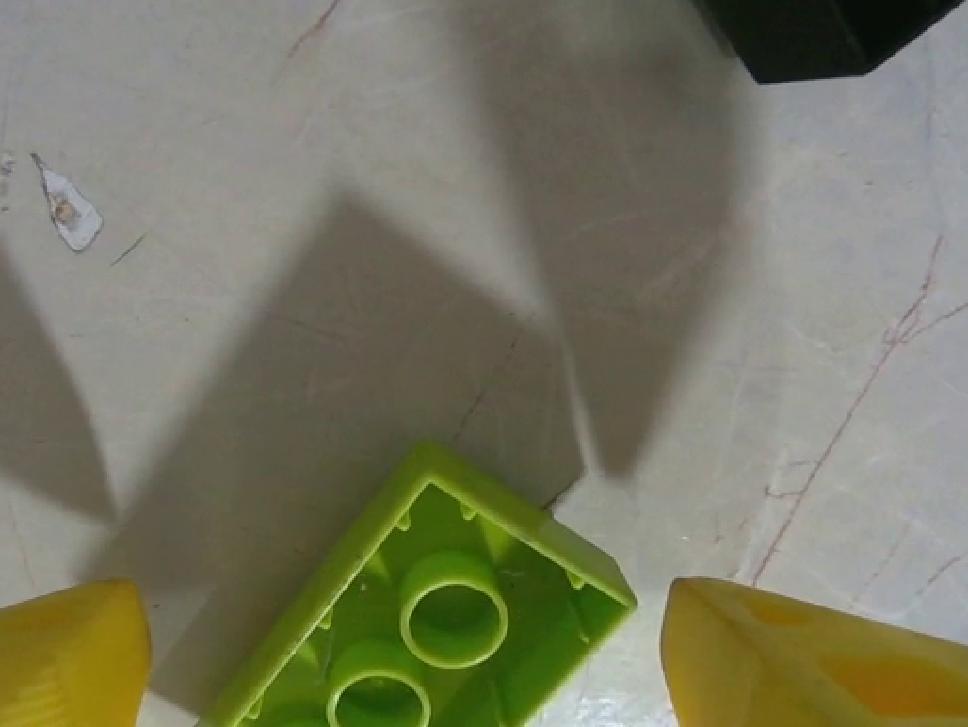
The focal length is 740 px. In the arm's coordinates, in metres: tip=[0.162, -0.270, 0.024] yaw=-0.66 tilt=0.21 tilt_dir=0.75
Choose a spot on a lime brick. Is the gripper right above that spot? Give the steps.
Lime brick: at (456, 611)
Where the gripper would land: (404, 621)
Offset right in the image ≈ 0.007 m
Offset up in the image ≈ 0.001 m
Image right, in the arm's axes = (cos(yaw), sin(yaw)) = (cos(-0.66), sin(-0.66)) = (0.790, -0.613)
Image up, in the arm's axes = (-sin(yaw), cos(yaw)) = (0.613, 0.790)
Move = offset right · image right + offset up · image up = 0.007 · (0.790, -0.613) + 0.001 · (0.613, 0.790) = (0.006, -0.004) m
New position = tip + move = (0.162, -0.270) + (0.006, -0.004) = (0.168, -0.274) m
Length of the move = √(0.006² + (-0.004)²) = 0.007 m
Lined up (within 0.02 m)? 0.007 < 0.02, so yes
